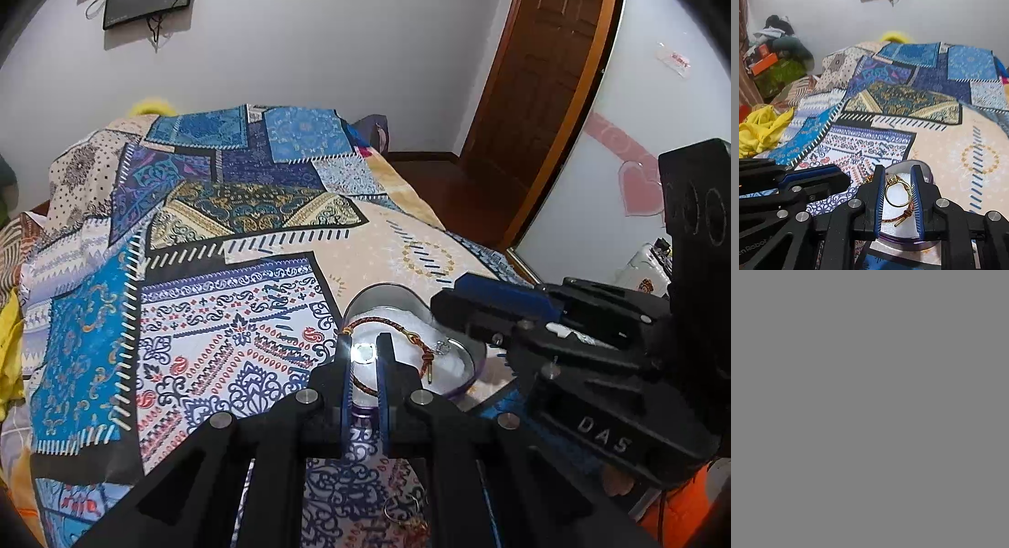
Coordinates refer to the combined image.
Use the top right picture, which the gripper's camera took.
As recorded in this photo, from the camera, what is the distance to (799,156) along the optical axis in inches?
11.41

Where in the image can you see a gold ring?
(897,193)

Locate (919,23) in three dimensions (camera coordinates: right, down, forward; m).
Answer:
(0.335, -0.889, 1.110)

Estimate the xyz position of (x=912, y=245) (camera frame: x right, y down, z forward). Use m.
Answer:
(0.032, 0.104, 0.133)

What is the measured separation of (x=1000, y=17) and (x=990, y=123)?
50.07 inches

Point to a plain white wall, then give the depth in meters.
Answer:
[983,1], 0.776 meters

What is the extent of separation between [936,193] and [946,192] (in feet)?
0.361

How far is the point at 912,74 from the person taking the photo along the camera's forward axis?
1.974 feet

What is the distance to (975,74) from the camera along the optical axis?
0.506m

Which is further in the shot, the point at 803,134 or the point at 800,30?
the point at 800,30

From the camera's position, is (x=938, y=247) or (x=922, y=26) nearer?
(x=938, y=247)

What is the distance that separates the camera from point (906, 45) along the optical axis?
73.7cm

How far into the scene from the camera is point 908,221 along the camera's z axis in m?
0.148

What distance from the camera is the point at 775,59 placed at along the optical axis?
4.237ft

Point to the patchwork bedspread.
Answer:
[978, 145]

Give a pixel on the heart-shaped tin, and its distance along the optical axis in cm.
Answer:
(929,175), 17.3 cm

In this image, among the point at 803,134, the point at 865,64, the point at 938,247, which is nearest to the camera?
the point at 938,247

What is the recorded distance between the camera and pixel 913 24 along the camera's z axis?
1.131m

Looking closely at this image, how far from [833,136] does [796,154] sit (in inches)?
3.23

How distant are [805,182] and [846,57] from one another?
0.603m

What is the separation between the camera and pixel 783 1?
3.952 feet
